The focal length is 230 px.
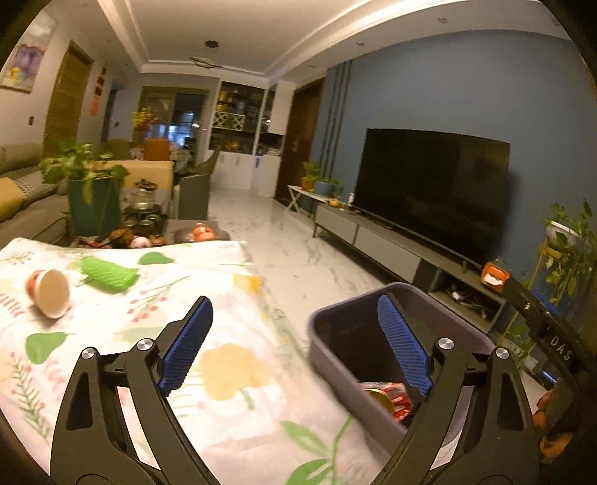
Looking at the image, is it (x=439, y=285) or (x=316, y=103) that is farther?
(x=316, y=103)

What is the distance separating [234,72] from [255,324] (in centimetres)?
506.5

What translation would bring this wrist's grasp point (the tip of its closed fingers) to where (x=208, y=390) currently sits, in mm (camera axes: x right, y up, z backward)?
(-79, -102, -30)

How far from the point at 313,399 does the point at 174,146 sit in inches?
137.10

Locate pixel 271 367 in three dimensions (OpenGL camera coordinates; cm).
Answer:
(-2.7, -13.6, -21.3)

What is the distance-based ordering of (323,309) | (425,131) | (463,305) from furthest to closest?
(425,131) → (463,305) → (323,309)

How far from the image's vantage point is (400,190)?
1.704 meters

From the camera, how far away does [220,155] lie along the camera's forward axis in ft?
14.001

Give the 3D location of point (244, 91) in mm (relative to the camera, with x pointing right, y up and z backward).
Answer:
(-1098, 3105, -3995)

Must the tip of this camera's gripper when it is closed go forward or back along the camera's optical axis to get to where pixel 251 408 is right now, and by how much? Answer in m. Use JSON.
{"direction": "forward", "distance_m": 0.025}

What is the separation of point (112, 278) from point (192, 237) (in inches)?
20.34

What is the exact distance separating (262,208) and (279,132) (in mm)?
1794

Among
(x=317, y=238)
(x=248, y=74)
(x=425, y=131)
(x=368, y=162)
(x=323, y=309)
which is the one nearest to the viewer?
(x=323, y=309)

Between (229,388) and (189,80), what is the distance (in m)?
5.152

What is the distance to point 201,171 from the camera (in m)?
3.269

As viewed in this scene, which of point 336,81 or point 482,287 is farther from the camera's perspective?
point 336,81

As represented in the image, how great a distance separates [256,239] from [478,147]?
199.7 centimetres

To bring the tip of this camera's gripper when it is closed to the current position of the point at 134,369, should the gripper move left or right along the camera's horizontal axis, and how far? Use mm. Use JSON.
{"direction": "left", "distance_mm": 54}

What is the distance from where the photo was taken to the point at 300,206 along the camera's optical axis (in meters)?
3.357

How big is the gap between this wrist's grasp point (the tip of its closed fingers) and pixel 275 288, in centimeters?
129.6

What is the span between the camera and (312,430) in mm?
149

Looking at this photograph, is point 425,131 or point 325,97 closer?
point 425,131

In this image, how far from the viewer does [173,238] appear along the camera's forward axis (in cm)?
72.8

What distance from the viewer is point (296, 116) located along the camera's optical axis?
12.282 feet

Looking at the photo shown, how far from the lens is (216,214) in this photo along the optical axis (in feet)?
8.842

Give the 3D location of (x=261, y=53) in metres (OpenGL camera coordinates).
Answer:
(-0.591, 3.086, -2.812)

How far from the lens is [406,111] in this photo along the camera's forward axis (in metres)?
1.698
